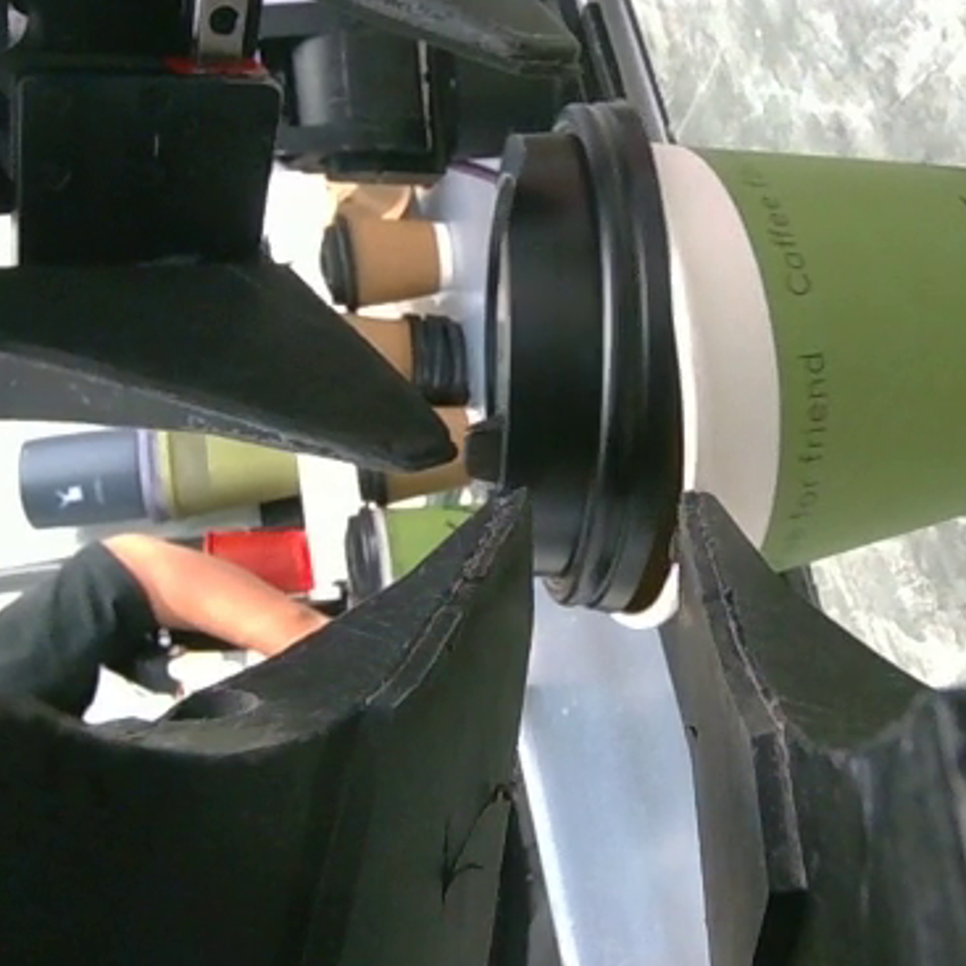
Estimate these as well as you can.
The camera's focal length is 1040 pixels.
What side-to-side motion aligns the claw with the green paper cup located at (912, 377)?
47 millimetres right.
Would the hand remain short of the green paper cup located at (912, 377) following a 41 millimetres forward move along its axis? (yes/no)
No.
